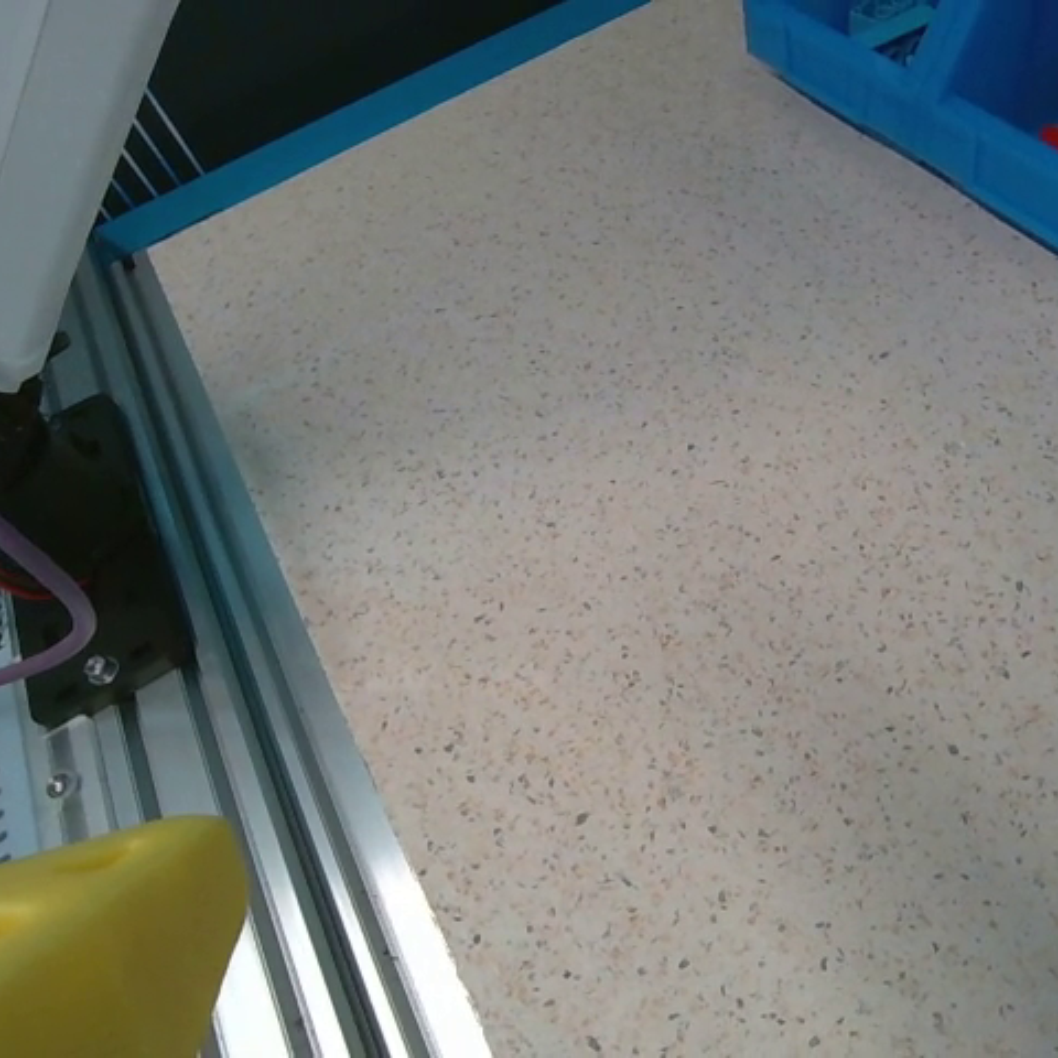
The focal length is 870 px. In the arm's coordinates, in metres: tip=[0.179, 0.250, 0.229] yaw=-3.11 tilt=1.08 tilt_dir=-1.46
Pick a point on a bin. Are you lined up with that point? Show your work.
Bin: at (1048, 179)
Going straight down, the gripper lands at: (768, 1040)
Gap right in the image ≈ 0.159 m
Gap up in the image ≈ 0.333 m
Image right, in the arm's axes = (cos(yaw), sin(yaw)) = (cos(-3.11), sin(-3.11)) = (-1.000, -0.032)
Image up, in the arm's axes = (-sin(yaw), cos(yaw)) = (0.032, -1.000)
Move = gap right × image right + gap up × image up = 0.159 × (-1.000, -0.032) + 0.333 × (0.032, -1.000) = (-0.148, -0.338) m
Target = tip + move = (0.179, 0.250) + (-0.148, -0.338) = (0.031, -0.088) m
Distance to move = √((-0.148)² + (-0.338)²) = 0.369 m
Lined up (within 0.02 m)? 0.369 ≥ 0.02, so no
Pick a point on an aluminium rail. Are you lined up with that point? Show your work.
Aluminium rail: at (278, 706)
Going straight down, the gripper lands at: (768, 1040)
Gap right in the image ≈ -0.199 m
Gap up in the image ≈ 0.128 m
Image right, in the arm's axes = (cos(yaw), sin(yaw)) = (cos(-3.11), sin(-3.11)) = (-1.000, -0.032)
Image up, in the arm's axes = (-sin(yaw), cos(yaw)) = (0.032, -1.000)
Move = gap right × image right + gap up × image up = -0.199 × (-1.000, -0.032) + 0.128 × (0.032, -1.000) = (0.203, -0.122) m
Target = tip + move = (0.179, 0.250) + (0.203, -0.122) = (0.382, 0.128) m
Distance to move = √(0.203² + (-0.122)²) = 0.237 m
Lined up (within 0.02 m)? 0.237 ≥ 0.02, so no
